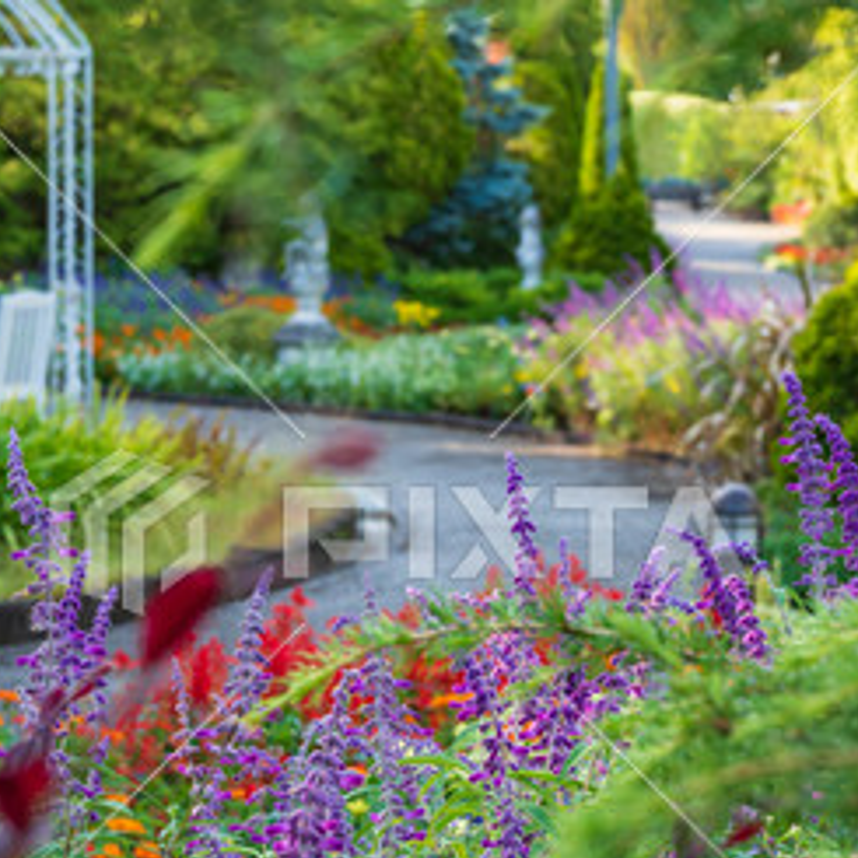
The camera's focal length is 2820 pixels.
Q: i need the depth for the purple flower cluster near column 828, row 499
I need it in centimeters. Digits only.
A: 299.4
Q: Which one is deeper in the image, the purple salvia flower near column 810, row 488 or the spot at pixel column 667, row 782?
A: purple salvia flower near column 810, row 488
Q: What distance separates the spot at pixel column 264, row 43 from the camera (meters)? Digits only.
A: 2.388
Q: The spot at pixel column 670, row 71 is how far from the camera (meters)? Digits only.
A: 2.419
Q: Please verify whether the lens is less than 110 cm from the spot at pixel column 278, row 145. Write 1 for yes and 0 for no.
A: 0
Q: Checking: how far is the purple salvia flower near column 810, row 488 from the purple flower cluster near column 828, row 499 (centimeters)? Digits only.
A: 10.8
